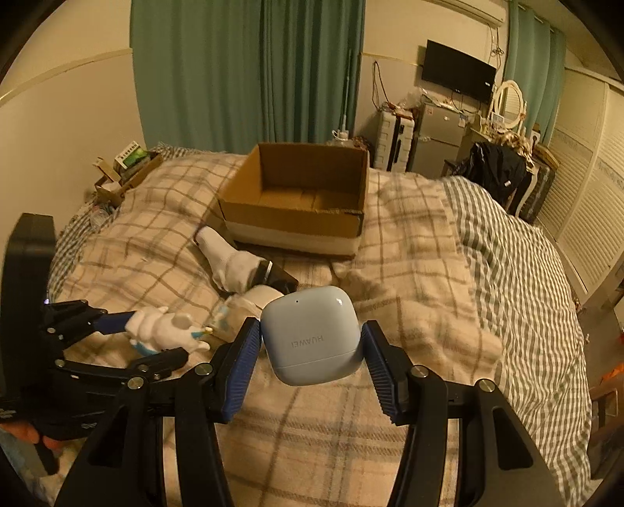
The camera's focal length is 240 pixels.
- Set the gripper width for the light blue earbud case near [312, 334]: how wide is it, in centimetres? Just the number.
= 4.5
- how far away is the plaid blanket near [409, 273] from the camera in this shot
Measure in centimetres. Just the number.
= 30.8
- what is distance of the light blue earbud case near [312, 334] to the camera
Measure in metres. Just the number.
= 0.103
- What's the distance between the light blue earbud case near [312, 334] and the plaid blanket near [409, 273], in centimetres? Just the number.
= 24.4
